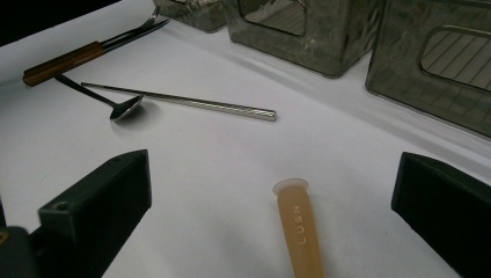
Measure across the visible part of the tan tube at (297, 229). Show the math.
Real size ≈ 1.7 cm
Edge pixels: (284, 232), (316, 226)
Size in pixels = √((316 − 284)² + (232 − 226)²) = 33 px
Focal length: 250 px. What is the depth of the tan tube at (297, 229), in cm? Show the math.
Depth = focal length × real size ÷ size in pixels = 250 × 1.7 ÷ 33 = 12.9 cm
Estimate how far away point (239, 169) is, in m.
0.176
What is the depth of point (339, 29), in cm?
19.3
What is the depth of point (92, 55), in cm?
33.0
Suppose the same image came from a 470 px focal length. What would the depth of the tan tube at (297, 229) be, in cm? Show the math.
Depth = focal length × real size ÷ size in pixels = 470 × 1.7 ÷ 33 = 24.2 cm
